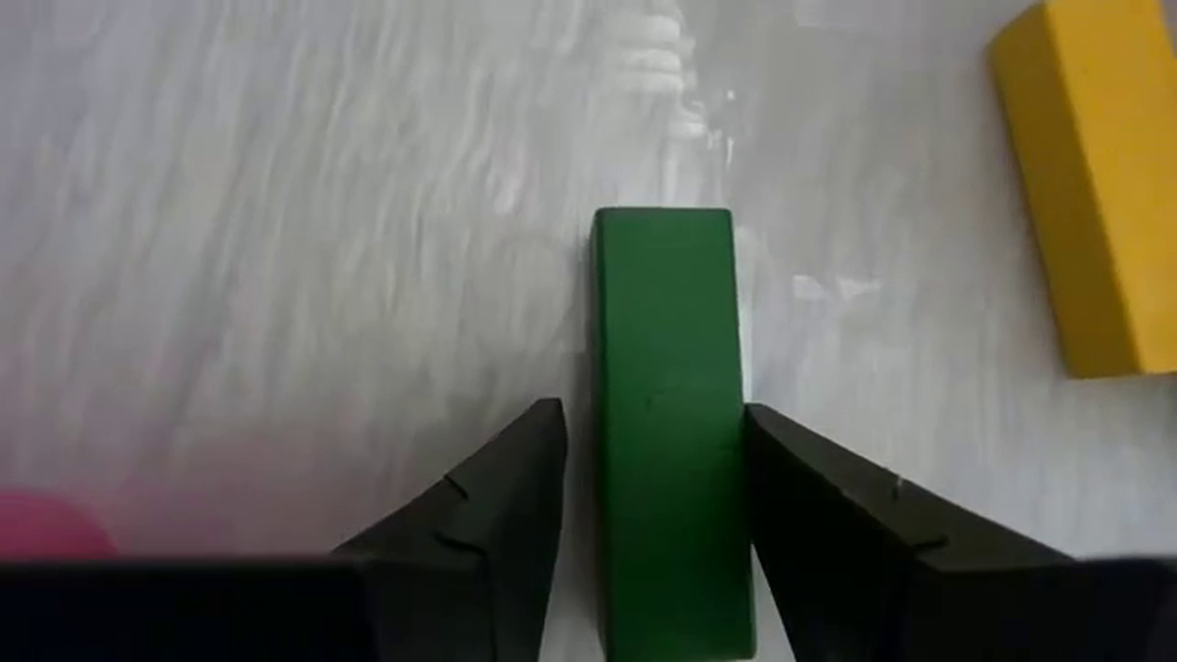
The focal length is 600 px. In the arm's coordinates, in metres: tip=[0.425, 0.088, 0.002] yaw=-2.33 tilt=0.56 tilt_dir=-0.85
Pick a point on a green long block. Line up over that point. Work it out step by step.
Green long block: at (666, 416)
Where the gripper would land: (644, 432)
Error right in the picture ~ 0.001 m
Error up in the picture ~ 0.003 m
Picture right, in the arm's axes = (cos(yaw), sin(yaw)) = (cos(-2.33), sin(-2.33)) = (-0.688, -0.725)
Picture up, in the arm's axes = (-sin(yaw), cos(yaw)) = (0.725, -0.688)
Move = error right * picture right + error up * picture up = 0.001 * (-0.688, -0.725) + 0.003 * (0.725, -0.688) = (0.001, -0.003) m
Target = tip + move = (0.425, 0.088) + (0.001, -0.003) = (0.426, 0.085) m
Length of the move = sqrt(0.001**2 + (-0.003)**2) = 0.003 m
Lined up to begin with (within 0.02 m)? 0.003 < 0.02, so yes
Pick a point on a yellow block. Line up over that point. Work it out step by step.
Yellow block: at (1098, 201)
Where the gripper would land: (644, 432)
Error right in the picture ~ 0.085 m
Error up in the picture ~ 0.043 m
Picture right, in the arm's axes = (cos(yaw), sin(yaw)) = (cos(-2.33), sin(-2.33)) = (-0.688, -0.725)
Picture up, in the arm's axes = (-sin(yaw), cos(yaw)) = (0.725, -0.688)
Move = error right * picture right + error up * picture up = 0.085 * (-0.688, -0.725) + 0.043 * (0.725, -0.688) = (-0.027, -0.091) m
Target = tip + move = (0.425, 0.088) + (-0.027, -0.091) = (0.398, -0.003) m
Length of the move = sqrt((-0.027)**2 + (-0.091)**2) = 0.095 m
Lined up to begin with (within 0.02 m)? 0.095 >= 0.02, so no
